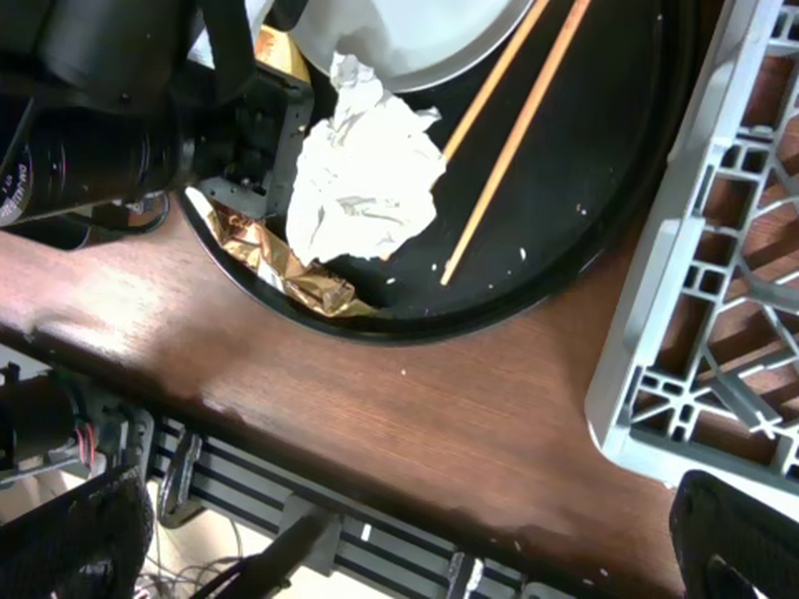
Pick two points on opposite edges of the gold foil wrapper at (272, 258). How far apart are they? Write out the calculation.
True size ≈ 13.2 cm
Opposite edges: (207, 215), (358, 316)
Size in pixels = √((358 - 207)² + (316 - 215)²) = 182 px
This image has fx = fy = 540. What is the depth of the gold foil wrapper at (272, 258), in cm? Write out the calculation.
Depth = focal length × true size / size in pixels = 540 × 13.2 / 182 = 39.2 cm
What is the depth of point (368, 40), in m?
0.360
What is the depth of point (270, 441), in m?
0.424
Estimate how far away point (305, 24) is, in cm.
37.0
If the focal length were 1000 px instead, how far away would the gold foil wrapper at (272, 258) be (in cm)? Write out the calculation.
Depth = focal length × true size / size in pixels = 1000 × 13.2 / 182 = 72.5 cm
